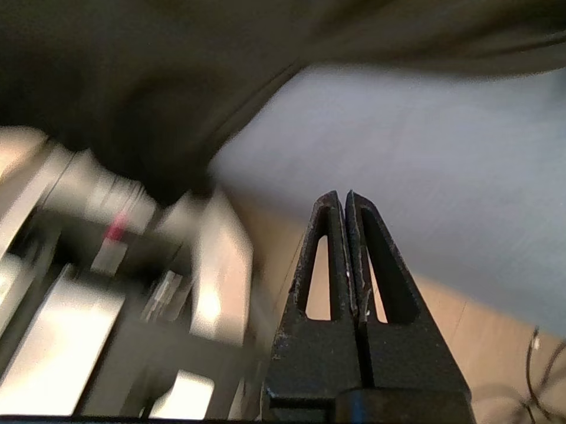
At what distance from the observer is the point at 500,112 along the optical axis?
0.875 feet

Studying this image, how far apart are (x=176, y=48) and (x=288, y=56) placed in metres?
0.083

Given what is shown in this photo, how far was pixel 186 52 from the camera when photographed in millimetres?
286

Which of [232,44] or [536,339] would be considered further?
[536,339]

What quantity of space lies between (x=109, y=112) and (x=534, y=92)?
325mm

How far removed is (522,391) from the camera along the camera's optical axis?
82.4 cm

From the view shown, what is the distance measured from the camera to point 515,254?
0.296 metres

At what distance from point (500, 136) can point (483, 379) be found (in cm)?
76.9

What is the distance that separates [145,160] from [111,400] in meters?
0.186

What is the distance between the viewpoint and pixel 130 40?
278 mm

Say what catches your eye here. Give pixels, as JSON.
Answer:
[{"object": "loose cable", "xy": [549, 365]}]

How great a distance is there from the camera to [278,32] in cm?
27.9

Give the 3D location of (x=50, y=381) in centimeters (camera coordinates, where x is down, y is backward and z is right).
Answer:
(11.4, -26.3, -15.6)

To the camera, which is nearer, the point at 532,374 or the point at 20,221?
the point at 20,221

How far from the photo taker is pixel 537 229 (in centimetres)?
28.1

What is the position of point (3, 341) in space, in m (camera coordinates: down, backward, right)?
(0.089, -0.270, -0.192)

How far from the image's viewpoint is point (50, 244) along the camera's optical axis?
0.304 metres
